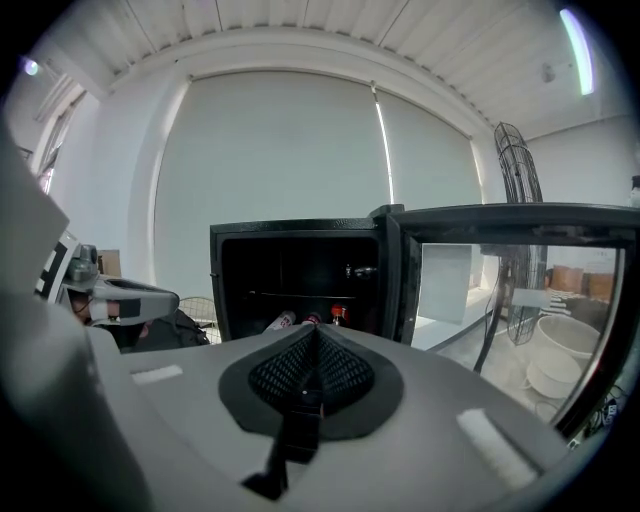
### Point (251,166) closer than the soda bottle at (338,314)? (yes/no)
no

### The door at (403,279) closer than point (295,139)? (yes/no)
yes

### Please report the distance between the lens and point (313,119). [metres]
0.956 m

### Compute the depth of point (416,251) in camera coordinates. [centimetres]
21.1 cm

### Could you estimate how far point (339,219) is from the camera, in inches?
11.5 in

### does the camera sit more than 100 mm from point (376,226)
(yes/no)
yes

